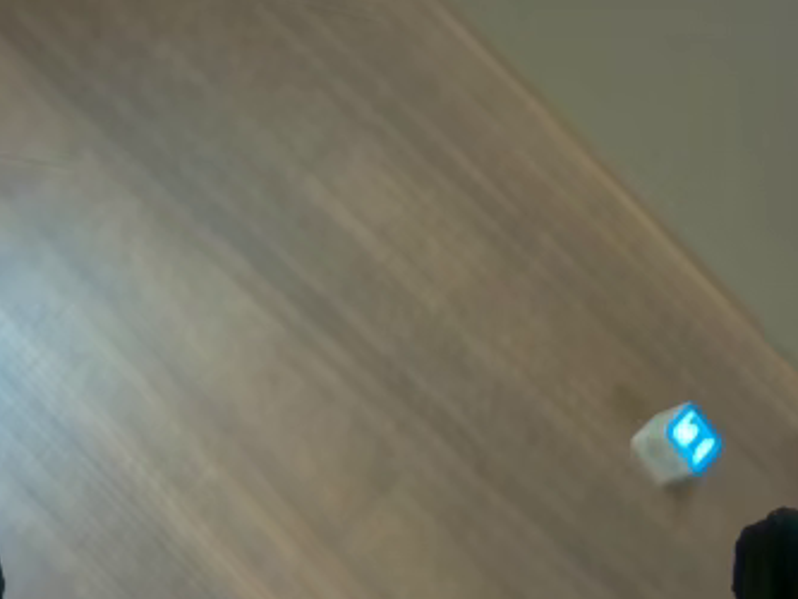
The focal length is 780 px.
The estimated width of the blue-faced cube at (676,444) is 4 cm.
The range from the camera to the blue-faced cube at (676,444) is 44 cm.
